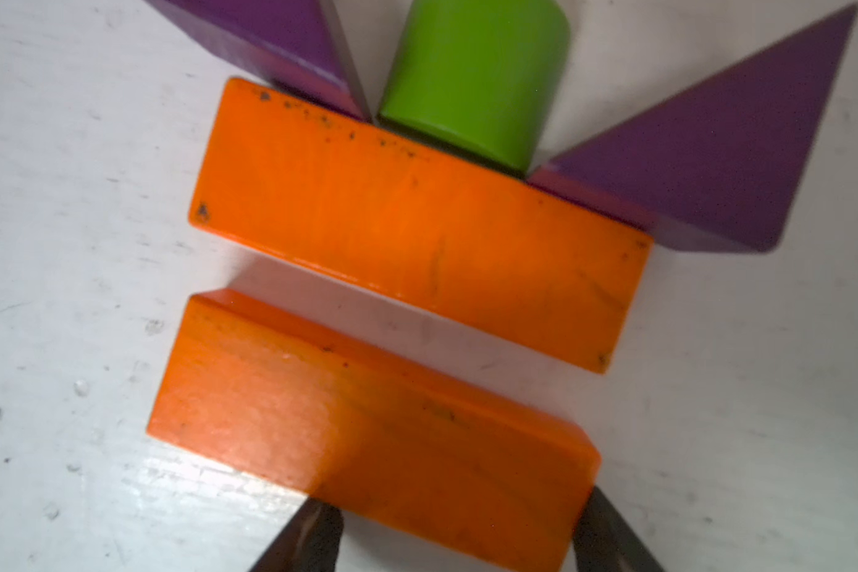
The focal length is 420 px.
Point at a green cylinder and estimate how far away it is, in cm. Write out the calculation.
Pixel: (476, 52)
Edge pixels: (403, 32), (557, 88)
Size in the image = √((557 − 403)² + (88 − 32)²) = 164 px
Physical size ≈ 3.3 cm
Distance = focal length × physical size / size in the image = 420 × 3.3 / 164 = 8.5 cm
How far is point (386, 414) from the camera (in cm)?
8.4
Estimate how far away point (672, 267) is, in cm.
9.9
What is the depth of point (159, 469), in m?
0.098
